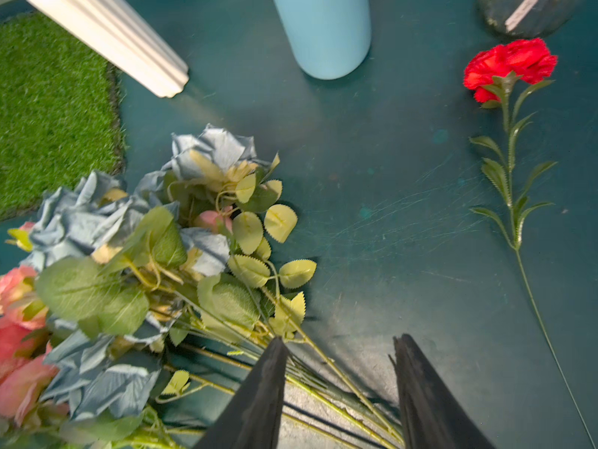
- The red carnation, left or right of the fingertips, and how much? Answer in a sentence.
- The side-to-side move that centers the gripper on the red carnation is 0.16m to the right.
- Up or down from the gripper's aim in the wrist cam: how far to the red carnation? Answer in a sentence.
- In the wrist camera image, the vertical offset of the red carnation from the gripper's pointing line is 0.10m up.
- How far forward is the red carnation, measured from the fingertips along where the gripper points? Answer in a sentence.
- Along the tool axis, the red carnation sits beyond the tool tip by 0.21m.
